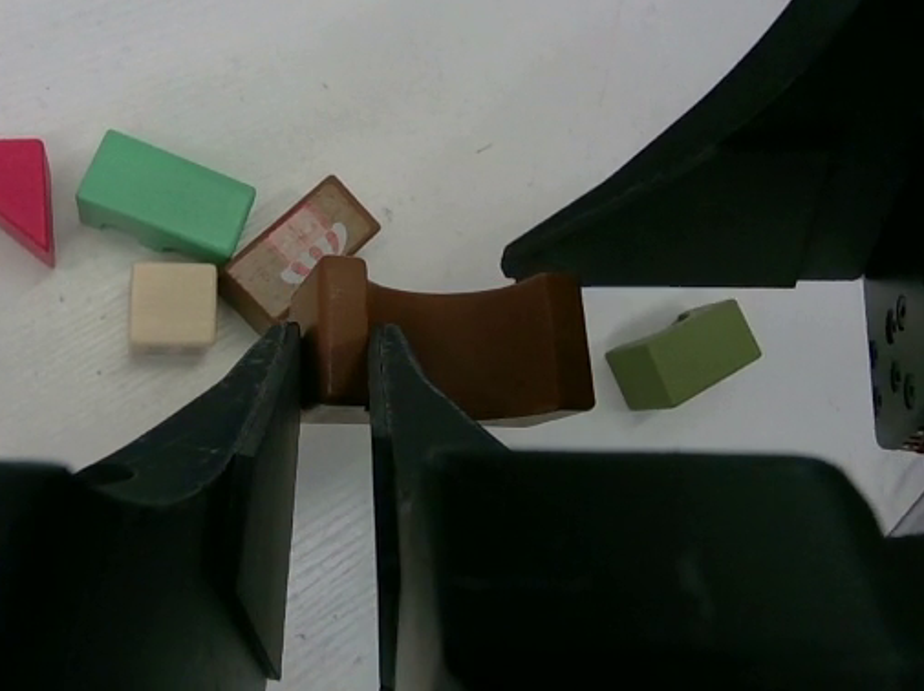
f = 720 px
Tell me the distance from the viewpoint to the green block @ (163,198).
26 centimeters
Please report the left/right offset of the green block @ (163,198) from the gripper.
left by 7 centimeters
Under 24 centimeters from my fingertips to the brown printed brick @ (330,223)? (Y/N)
Y
